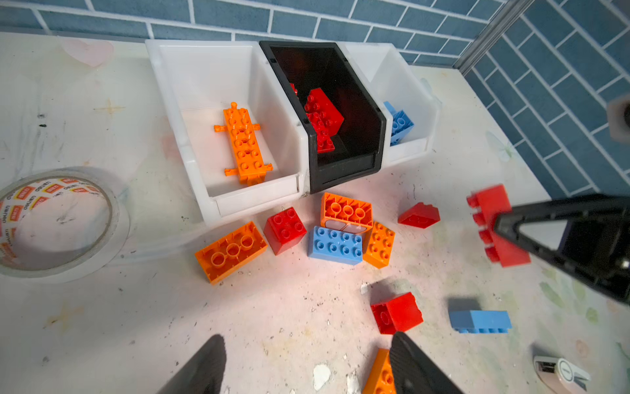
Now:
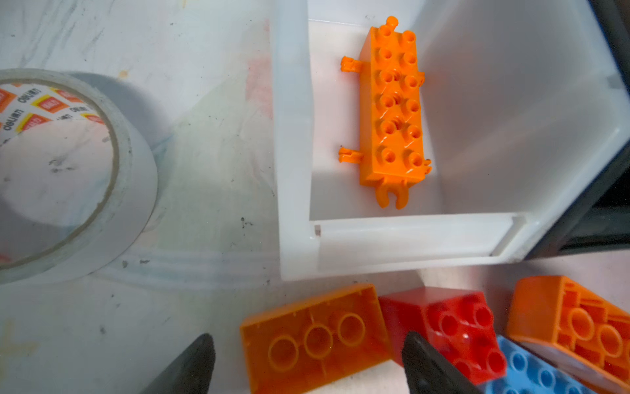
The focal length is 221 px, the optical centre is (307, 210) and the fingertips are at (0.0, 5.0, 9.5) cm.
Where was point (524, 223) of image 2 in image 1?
[298, 176]
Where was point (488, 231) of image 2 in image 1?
[289, 183]
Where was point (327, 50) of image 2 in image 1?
[205, 123]
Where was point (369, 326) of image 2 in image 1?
[255, 238]
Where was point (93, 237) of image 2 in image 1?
[102, 246]
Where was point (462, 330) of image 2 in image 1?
[285, 221]
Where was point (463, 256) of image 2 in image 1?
[286, 195]
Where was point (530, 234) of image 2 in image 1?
[303, 179]
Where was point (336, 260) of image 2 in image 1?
[228, 211]
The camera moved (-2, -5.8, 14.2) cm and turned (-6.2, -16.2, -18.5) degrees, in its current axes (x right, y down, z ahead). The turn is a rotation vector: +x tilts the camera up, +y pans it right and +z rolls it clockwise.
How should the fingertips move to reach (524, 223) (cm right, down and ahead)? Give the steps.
In image 1: (298, 176)
Lens distortion: small
Corrected for the turn = (298, 176) rotated by (6.2, 16.2, 18.5) degrees = (377, 159)
Disparity in x = 377 - 524 = -147 px
Pixels from centre = 377 - 307 = 70 px
Depth = (focal length · move right - pixels from centre · move ahead) / disparity = (221 · (-2) - 70 · 14.2) / (-147) = (-442 - 994) / (-147) = -1436 / (-147) = 9.8 cm
Right of the camera = (x - centre x) · depth / focal length = (524 - 307) · 9.8 / 221 = 9.6 cm
Down from the camera = (y - centre y) · depth / focal length = (223 - 210) · 9.8 / 221 = 0.6 cm
From the fingertips = (right, down, depth) - fingertips = (9.6, 0.6, 9.8) - (0.0, 5.0, 9.5) = (9.6, -4.4, 0.3) cm
Between the fingers? no
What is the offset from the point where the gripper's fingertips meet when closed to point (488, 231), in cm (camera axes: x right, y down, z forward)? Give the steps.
In image 1: (289, 183)
Lens distortion: small
Corrected for the turn = (289, 183) rotated by (6.2, 16.2, 18.5) degrees = (365, 163)
Disparity in x = 365 - 488 = -123 px
Pixels from centre = 365 - 307 = 58 px
Depth = (focal length · move right - pixels from centre · move ahead) / disparity = (221 · (-2) - 58 · 14.2) / (-123) = (-442 - 823.6) / (-123) = -1265.6 / (-123) = 10.3 cm
Right of the camera = (x - centre x) · depth / focal length = (488 - 307) · 10.3 / 221 = 8.4 cm
Down from the camera = (y - centre y) · depth / focal length = (231 - 210) · 10.3 / 221 = 1.0 cm
From the fingertips = (right, down, depth) - fingertips = (8.4, 1.0, 10.3) - (0.0, 5.0, 9.5) = (8.4, -4.0, 0.8) cm
Between the fingers? no
